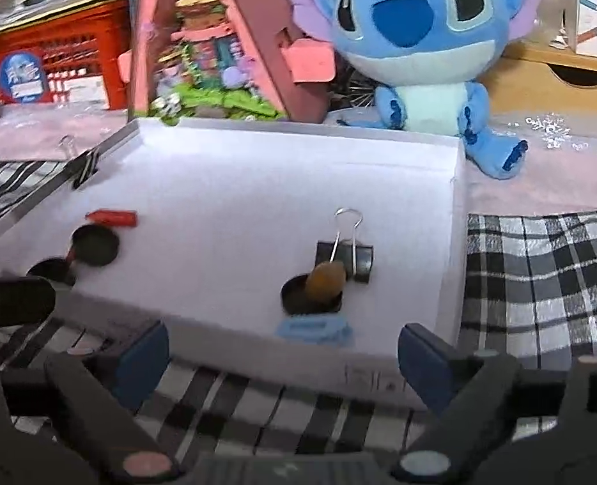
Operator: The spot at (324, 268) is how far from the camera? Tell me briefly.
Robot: The distance from the camera to the spot at (324, 268) is 258 mm.
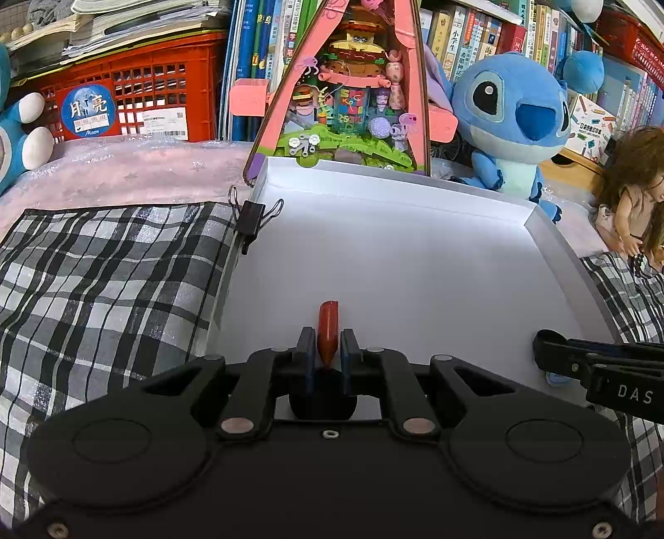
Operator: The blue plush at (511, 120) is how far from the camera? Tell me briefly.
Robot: The distance from the camera to the blue plush at (511, 120) is 242 mm.
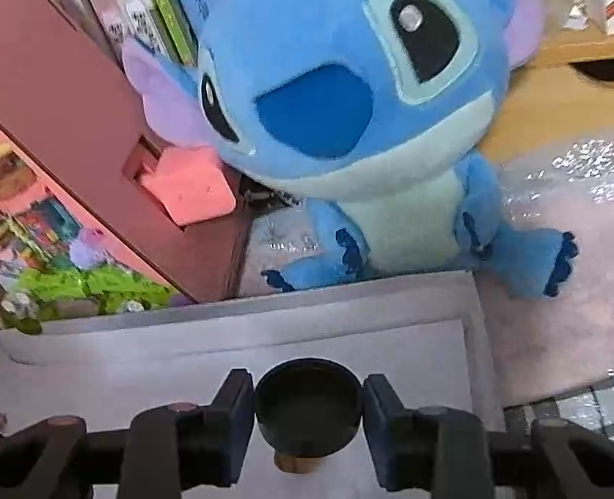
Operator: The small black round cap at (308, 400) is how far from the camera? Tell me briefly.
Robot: The distance from the camera to the small black round cap at (308, 400) is 145 mm.
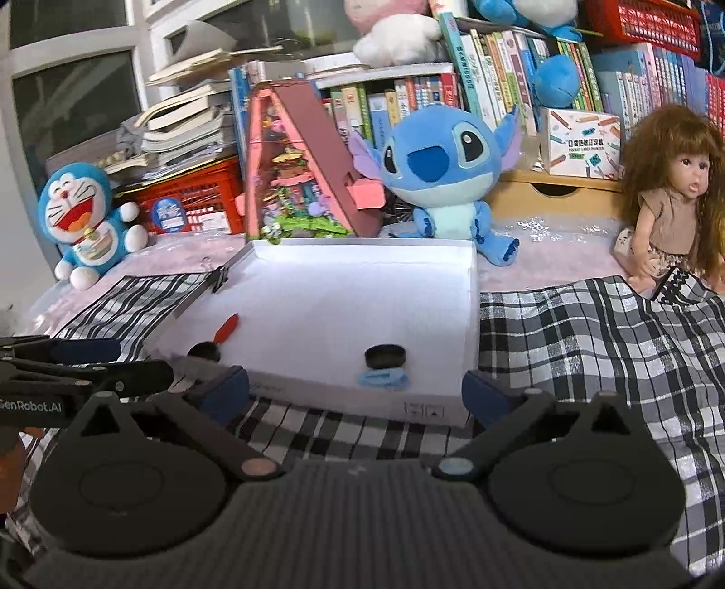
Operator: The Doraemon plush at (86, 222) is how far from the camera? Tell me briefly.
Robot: The distance from the camera to the Doraemon plush at (86, 222) is 486 mm.
